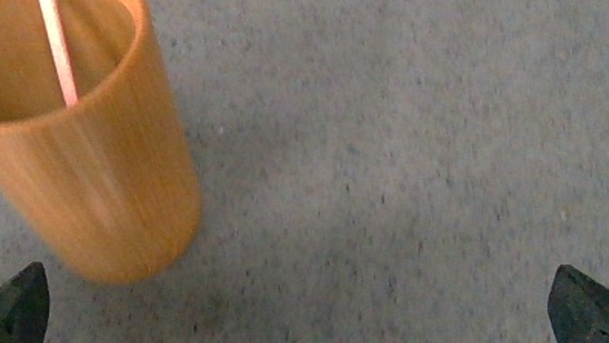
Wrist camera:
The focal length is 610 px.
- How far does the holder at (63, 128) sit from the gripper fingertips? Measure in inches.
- 4.3 inches
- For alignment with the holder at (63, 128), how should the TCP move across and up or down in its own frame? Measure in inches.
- left 2.4 inches and down 0.8 inches
